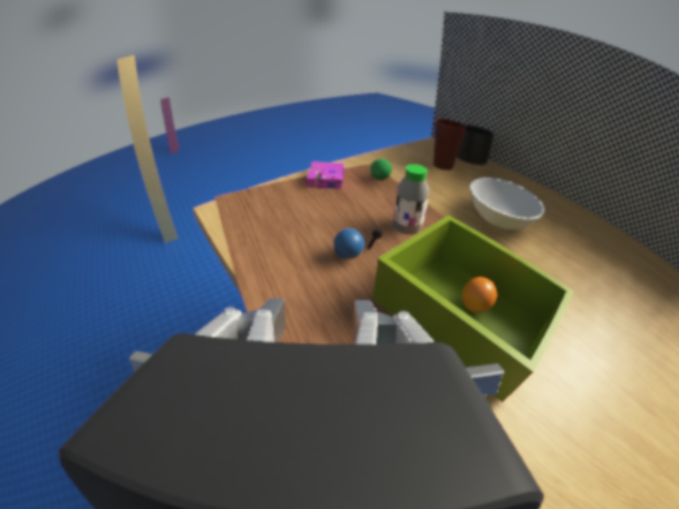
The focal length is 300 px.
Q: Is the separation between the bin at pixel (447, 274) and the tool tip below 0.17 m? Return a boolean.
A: false
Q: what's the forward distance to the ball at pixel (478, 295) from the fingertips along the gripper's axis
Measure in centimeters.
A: 13.7
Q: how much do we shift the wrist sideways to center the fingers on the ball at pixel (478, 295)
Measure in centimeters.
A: 15.8 right
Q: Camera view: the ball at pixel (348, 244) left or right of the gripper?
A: right
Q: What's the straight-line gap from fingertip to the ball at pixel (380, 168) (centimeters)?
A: 44.2
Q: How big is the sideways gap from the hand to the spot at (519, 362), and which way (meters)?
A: 0.156 right
